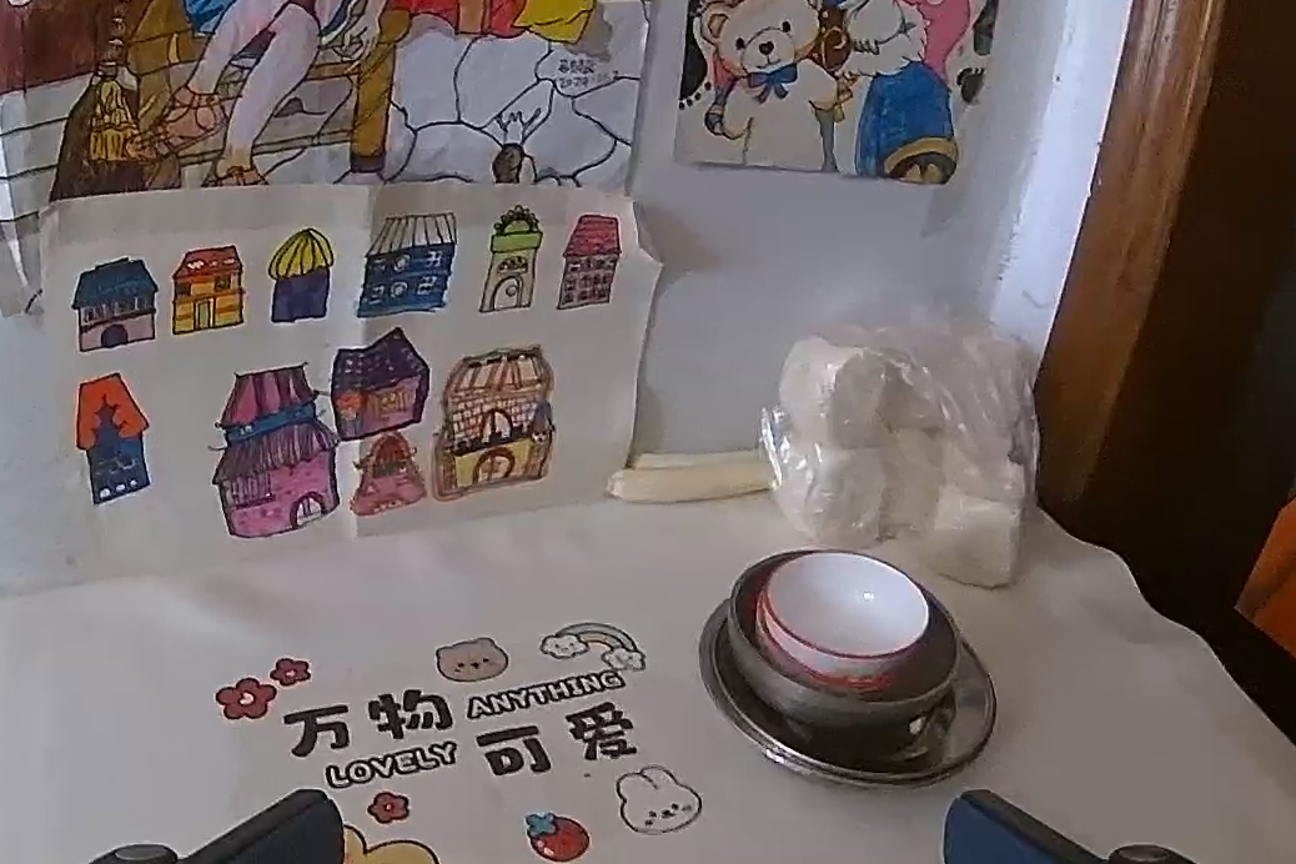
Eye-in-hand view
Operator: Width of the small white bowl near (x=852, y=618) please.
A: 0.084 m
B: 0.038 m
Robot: A
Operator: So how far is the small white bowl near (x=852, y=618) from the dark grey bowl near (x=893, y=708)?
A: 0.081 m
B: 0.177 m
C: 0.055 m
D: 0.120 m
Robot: C
